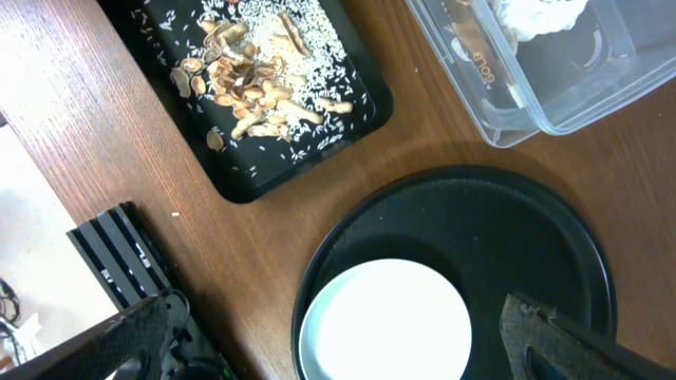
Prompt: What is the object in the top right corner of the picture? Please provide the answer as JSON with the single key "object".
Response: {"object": "clear plastic container"}

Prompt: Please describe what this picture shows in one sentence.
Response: The picture shows a downward view of a brown wooden surface with a black tray of peanut shells and white grains, a clear plastic container, and a round black tray holding a white round object, with dark gripper jaws at the bottom edge.

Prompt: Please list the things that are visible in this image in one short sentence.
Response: A black tray holding peanut shells and white grains, a clear plastic container with something white inside, a round black tray, a white disc-shaped object, a black ribbed object and dark gripper jaws are visible on or around a brown wooden surface.

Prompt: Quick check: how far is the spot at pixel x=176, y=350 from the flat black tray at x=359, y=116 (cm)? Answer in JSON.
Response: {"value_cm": 30.1}

